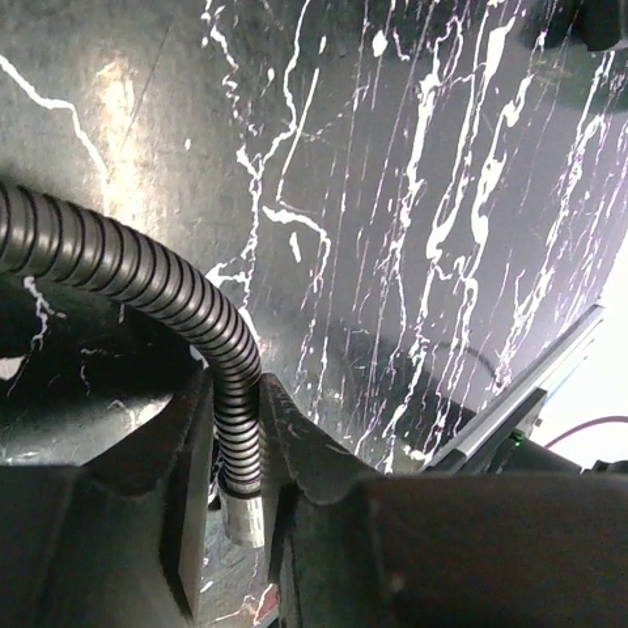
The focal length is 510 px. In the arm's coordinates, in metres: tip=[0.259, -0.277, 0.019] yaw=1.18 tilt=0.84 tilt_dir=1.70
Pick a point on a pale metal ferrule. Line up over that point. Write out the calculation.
Pale metal ferrule: pixel (241, 520)
Where the gripper would land: (233, 384)
Gap right in the image ≈ 0.000 m
Gap up in the image ≈ -0.052 m
Image right, in the arm's axes = (cos(yaw), sin(yaw)) = (cos(1.18), sin(1.18)) = (0.381, 0.925)
Image up, in the arm's axes = (-sin(yaw), cos(yaw)) = (-0.925, 0.381)
Move = gap right × image right + gap up × image up = 0.000 × (0.381, 0.925) + (-0.052) × (-0.925, 0.381) = (0.048, -0.020) m
Target = tip + move = (0.259, -0.277) + (0.048, -0.020) = (0.307, -0.297) m
Length of the move = √(0.048² + (-0.020)²) = 0.052 m
Lined up before moving (within 0.02 m)? 0.052 ≥ 0.02, so no
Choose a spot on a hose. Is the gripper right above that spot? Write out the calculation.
Hose: pixel (83, 250)
Where the gripper would land: (233, 384)
Gap right in the image ≈ -0.041 m
Gap up in the image ≈ 0.052 m
Image right, in the arm's axes = (cos(yaw), sin(yaw)) = (cos(1.18), sin(1.18)) = (0.381, 0.925)
Image up, in the arm's axes = (-sin(yaw), cos(yaw)) = (-0.925, 0.381)
Move = gap right × image right + gap up × image up = -0.041 × (0.381, 0.925) + 0.052 × (-0.925, 0.381) = (-0.064, -0.018) m
Target = tip + move = (0.259, -0.277) + (-0.064, -0.018) = (0.195, -0.295) m
Length of the move = √((-0.064)² + (-0.018)²) = 0.066 m
Lined up (within 0.02 m)? 0.066 ≥ 0.02, so no
